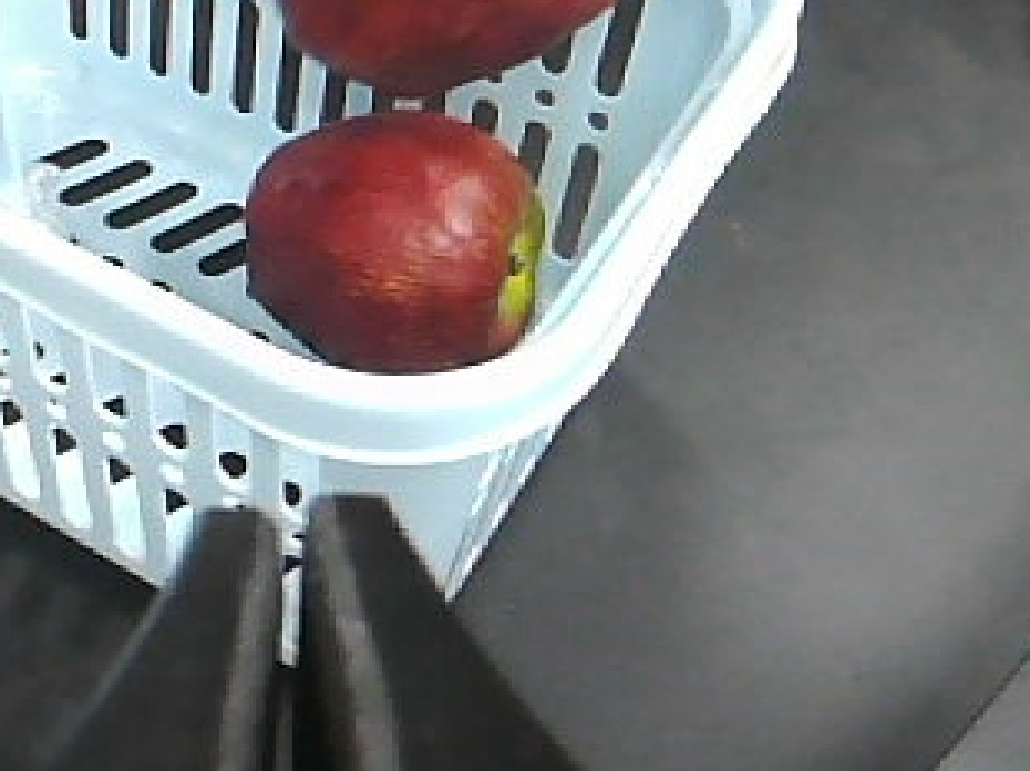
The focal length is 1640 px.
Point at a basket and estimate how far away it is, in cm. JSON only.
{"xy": [74, 353], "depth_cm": 33.8}
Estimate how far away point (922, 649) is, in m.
0.430
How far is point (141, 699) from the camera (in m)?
0.087
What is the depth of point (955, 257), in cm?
52.9
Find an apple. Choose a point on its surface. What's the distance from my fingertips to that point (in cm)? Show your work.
Where the fingertips would meet: at (290, 621), depth ≈ 12.0 cm
Apple: at (390, 220), depth ≈ 42.7 cm
Forward = object depth - fingertip depth = 42.7 - 12.0 = 30.7 cm
Right of the fingertips ≈ 2.7 cm
Down from the fingertips ≈ -2.8 cm
Total distance = √(forward² + right² + down²) = √(30.7² + 2.7² + (-2.8)²) = 30.9 cm
